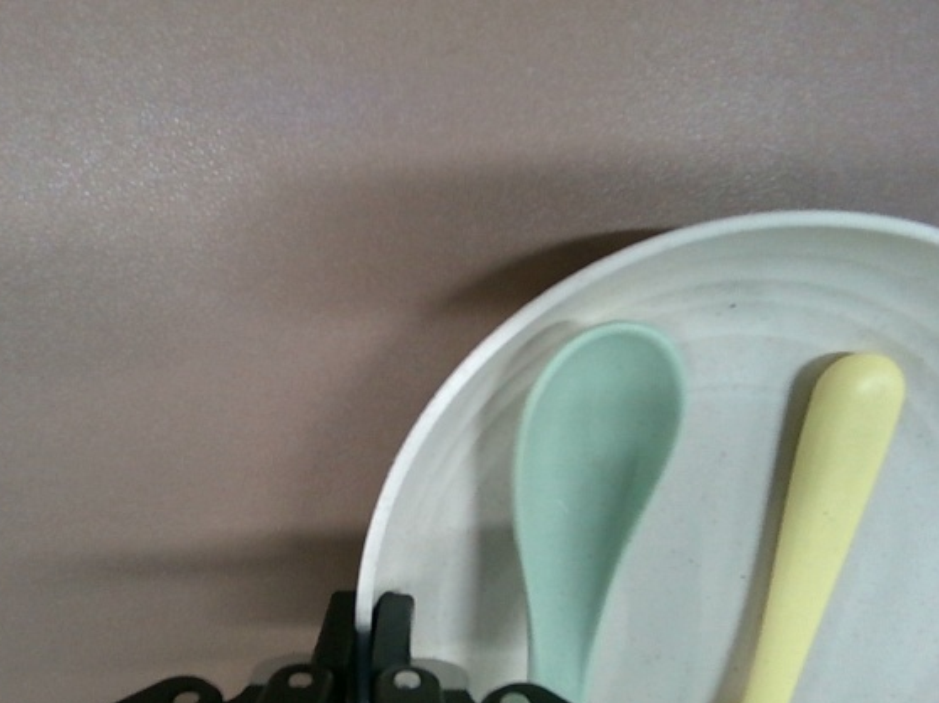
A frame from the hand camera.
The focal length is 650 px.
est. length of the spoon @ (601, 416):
3.1 in
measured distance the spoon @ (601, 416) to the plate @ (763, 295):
1.8 in
